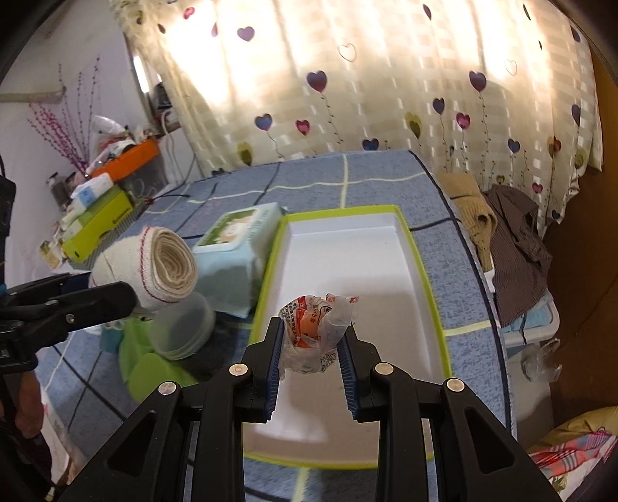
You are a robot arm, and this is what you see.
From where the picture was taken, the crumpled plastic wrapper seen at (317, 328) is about 11.1 centimetres away.
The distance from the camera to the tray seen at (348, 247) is 29.6 centimetres.
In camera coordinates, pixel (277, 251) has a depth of 27.5 centimetres.
